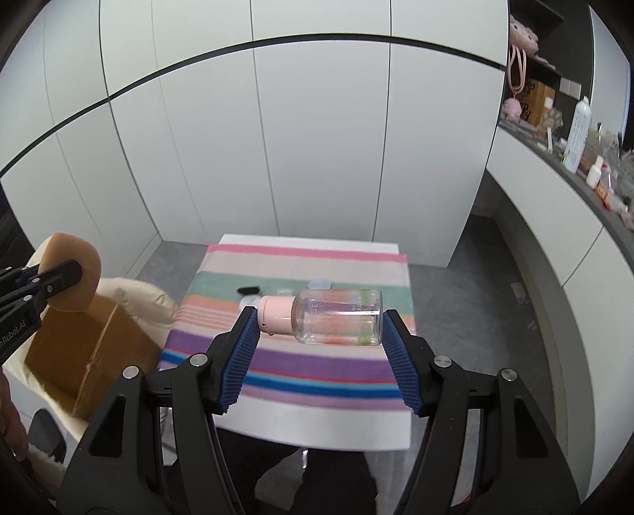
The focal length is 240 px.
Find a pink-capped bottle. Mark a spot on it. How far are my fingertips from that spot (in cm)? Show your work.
Where the fingertips would meet: at (320, 317), depth: about 12.9 cm
Pink-capped bottle: at (335, 317), depth: about 11.7 cm
Ahead = object depth - fingertip depth = 11.7 - 12.9 = -1.2 cm
Right of the fingertips: about 0.8 cm
Down from the fingertips: about -0.4 cm
Distance = sqrt(ahead^2 + right^2 + down^2) = sqrt((-1.2)^2 + 0.8^2 + (-0.4)^2) = 1.5 cm
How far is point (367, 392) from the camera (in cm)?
39.8
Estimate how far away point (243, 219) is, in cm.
118.0
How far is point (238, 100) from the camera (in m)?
0.76
